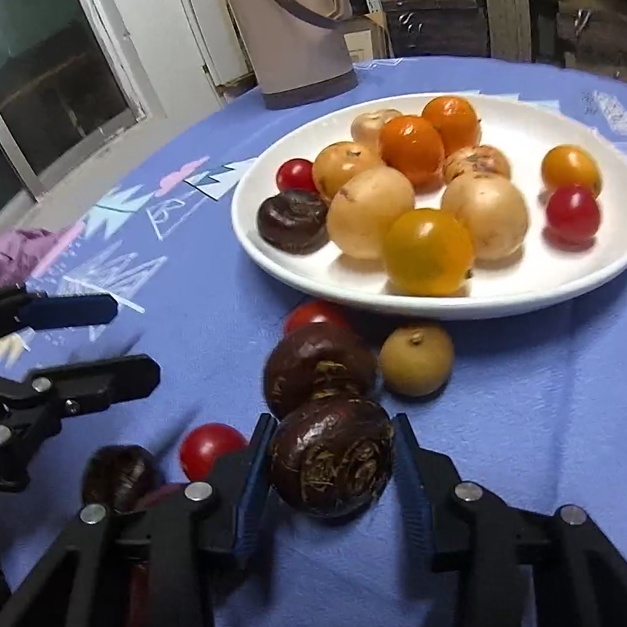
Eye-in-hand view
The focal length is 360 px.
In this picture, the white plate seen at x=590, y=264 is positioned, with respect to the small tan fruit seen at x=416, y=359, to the right.
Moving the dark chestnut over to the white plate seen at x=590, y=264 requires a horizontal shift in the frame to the right.
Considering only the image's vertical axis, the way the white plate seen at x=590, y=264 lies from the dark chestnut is up.
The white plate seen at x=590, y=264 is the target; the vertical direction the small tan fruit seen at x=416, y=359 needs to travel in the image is up.
